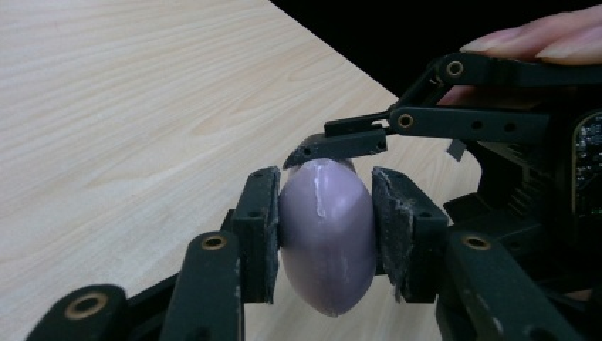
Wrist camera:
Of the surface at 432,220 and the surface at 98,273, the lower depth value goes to the surface at 432,220.
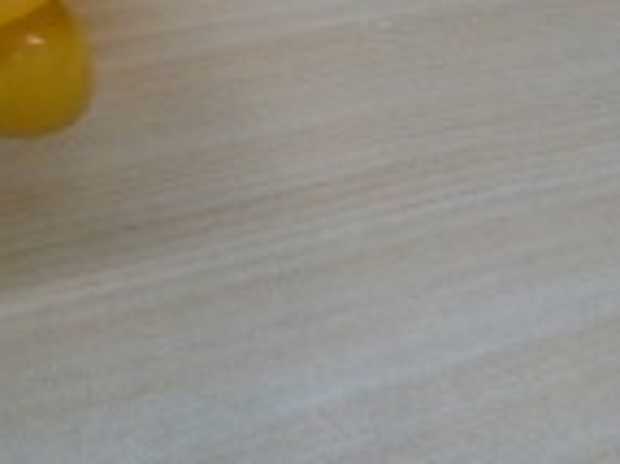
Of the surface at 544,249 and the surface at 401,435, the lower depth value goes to the surface at 401,435.
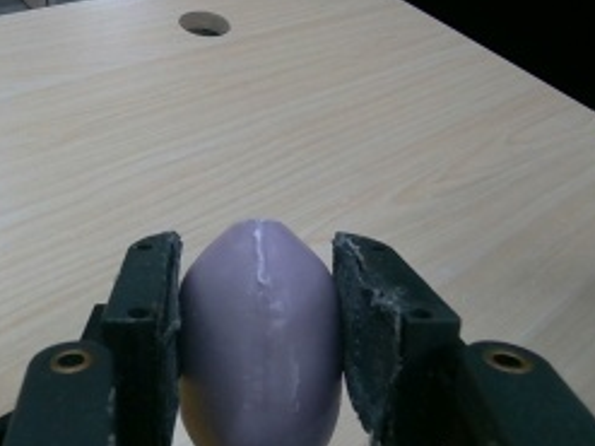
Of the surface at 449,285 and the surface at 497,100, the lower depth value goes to the surface at 449,285.
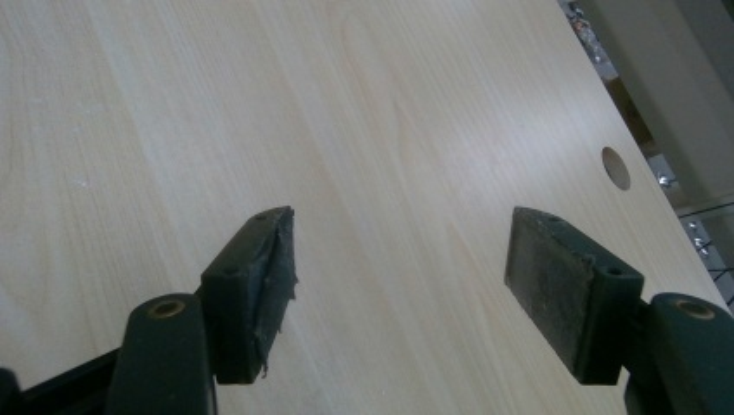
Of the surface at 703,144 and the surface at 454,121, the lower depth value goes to the surface at 454,121.
